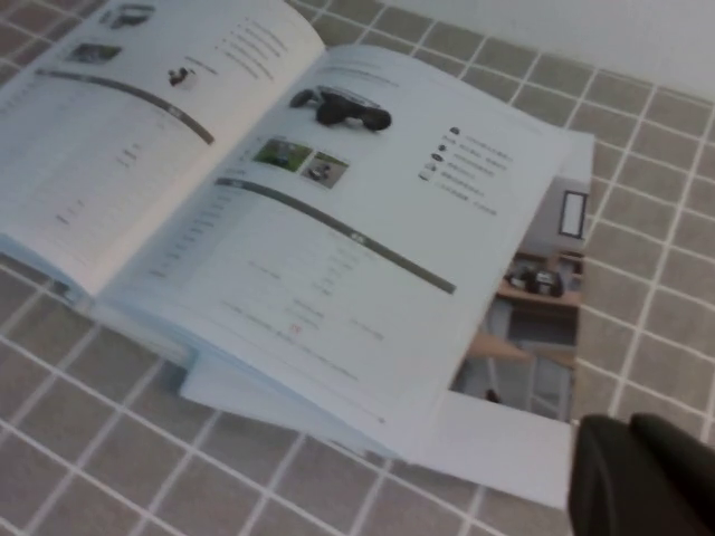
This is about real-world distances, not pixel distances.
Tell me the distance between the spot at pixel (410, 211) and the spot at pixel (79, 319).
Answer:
0.218 meters
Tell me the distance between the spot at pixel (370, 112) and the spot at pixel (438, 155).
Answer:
0.061 meters
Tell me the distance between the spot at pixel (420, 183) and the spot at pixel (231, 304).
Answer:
0.159 meters
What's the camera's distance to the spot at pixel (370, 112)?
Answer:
0.497 meters
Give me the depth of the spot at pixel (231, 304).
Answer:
0.393 meters
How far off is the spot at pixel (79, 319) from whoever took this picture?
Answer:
0.414 meters
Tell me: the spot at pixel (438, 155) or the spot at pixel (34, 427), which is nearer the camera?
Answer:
the spot at pixel (34, 427)
